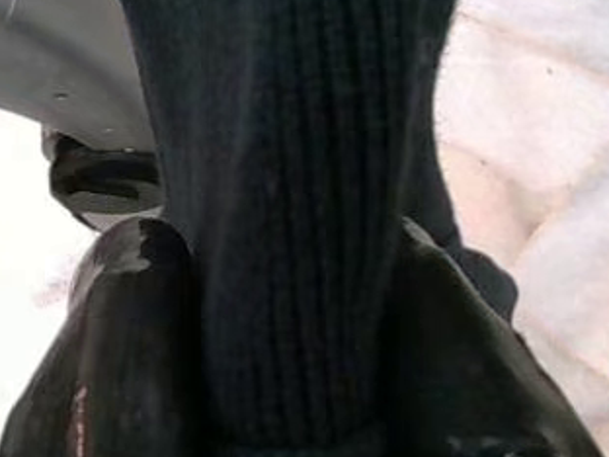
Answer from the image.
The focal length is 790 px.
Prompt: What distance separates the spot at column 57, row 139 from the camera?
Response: 38.5 cm

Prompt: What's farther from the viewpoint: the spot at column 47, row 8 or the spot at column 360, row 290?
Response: the spot at column 47, row 8

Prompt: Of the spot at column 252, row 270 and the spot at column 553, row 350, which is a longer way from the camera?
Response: the spot at column 553, row 350

